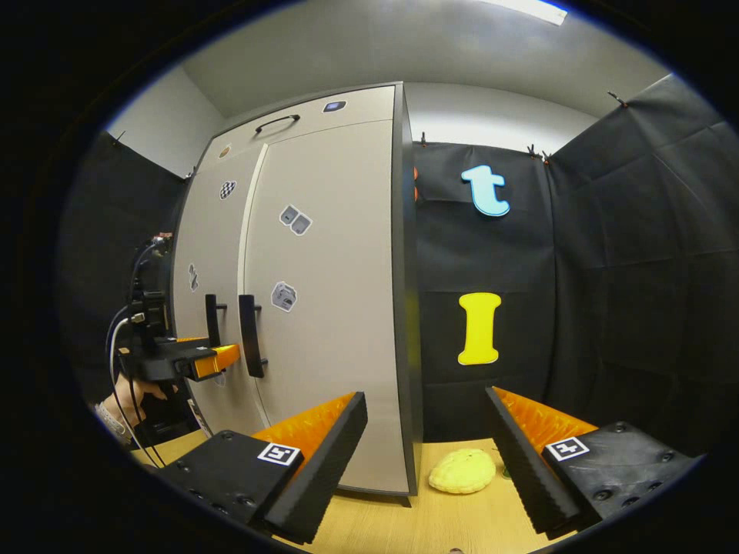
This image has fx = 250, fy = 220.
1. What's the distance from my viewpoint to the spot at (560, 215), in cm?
74.4 cm
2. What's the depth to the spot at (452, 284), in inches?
33.4 in
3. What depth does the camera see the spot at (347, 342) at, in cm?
32.7 cm
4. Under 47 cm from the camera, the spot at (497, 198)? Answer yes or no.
No
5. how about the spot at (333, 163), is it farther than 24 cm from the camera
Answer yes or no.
Yes
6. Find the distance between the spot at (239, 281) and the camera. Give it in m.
0.366 m
